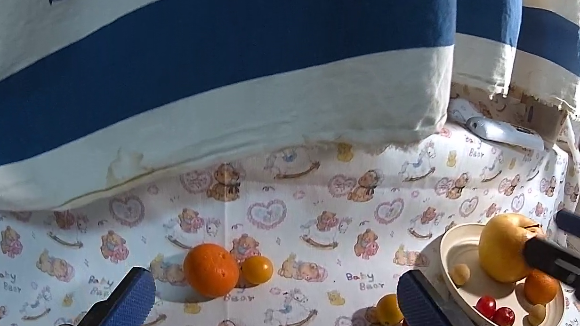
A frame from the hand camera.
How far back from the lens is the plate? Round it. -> 0.31 metres.
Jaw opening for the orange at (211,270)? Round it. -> 0.05 metres.
